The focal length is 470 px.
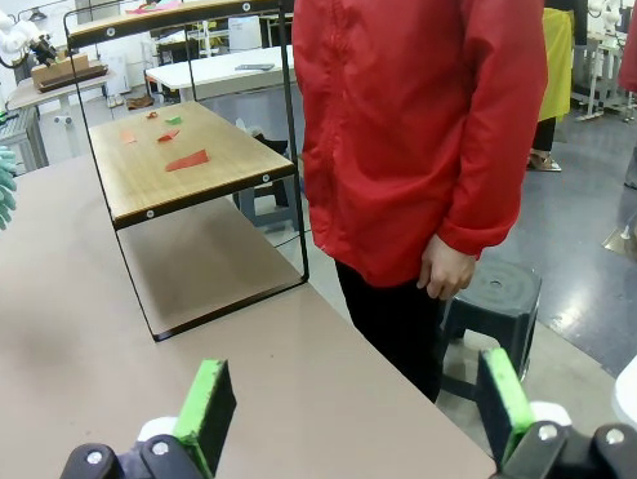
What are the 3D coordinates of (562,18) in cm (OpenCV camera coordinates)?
(123.3, -112.1, 193.8)

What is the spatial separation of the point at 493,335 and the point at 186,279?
3.062ft

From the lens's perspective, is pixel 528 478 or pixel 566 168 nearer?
pixel 528 478

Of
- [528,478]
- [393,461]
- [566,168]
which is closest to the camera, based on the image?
[528,478]

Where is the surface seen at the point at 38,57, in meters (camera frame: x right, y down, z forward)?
(-1.492, -0.948, 2.006)

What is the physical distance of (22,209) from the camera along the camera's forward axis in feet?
2.80

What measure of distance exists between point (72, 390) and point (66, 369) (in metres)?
0.04

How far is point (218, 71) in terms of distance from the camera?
191.3cm

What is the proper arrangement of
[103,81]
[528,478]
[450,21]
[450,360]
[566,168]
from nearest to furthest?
[528,478] → [450,21] → [450,360] → [103,81] → [566,168]

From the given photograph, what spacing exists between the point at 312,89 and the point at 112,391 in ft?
1.71

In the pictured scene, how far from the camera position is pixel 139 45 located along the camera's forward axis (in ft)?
17.29

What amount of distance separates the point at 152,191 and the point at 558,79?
2.32 meters

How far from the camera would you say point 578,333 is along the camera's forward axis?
1557mm

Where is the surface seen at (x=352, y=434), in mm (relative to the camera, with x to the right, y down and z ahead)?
(30, 176, 393)

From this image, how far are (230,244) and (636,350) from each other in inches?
61.86

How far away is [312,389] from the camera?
0.44 metres

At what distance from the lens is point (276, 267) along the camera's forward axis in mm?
626

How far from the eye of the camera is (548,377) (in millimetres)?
1406

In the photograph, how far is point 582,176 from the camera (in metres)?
2.73

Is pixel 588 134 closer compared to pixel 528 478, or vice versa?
pixel 528 478

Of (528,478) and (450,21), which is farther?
(450,21)

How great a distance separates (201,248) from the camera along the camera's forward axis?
68.2 cm

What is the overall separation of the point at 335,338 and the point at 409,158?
0.27 metres
